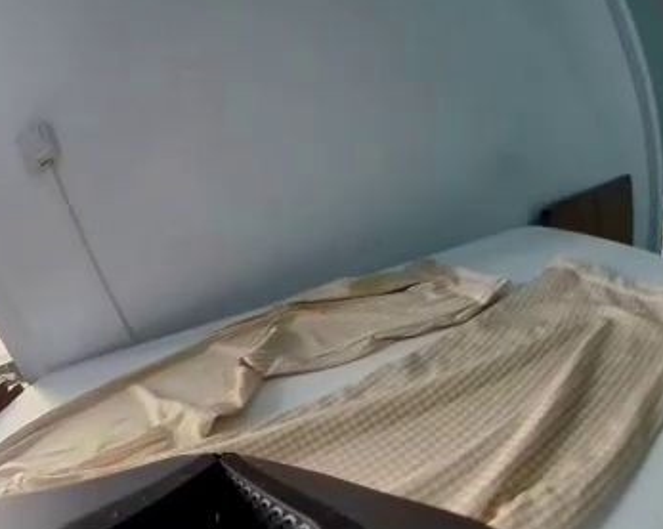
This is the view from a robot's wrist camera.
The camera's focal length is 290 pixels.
The surface at [245, 283] is how far from the camera? Give it in inches. Number only. Answer: 22.9
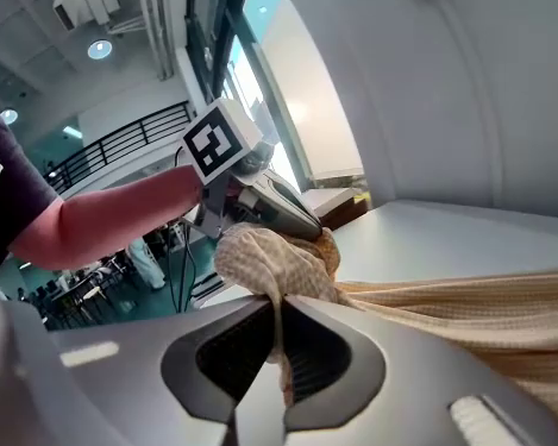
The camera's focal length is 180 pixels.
The surface at [362, 142] is how far from the camera? Give it in inches. Number only. Answer: 19.2
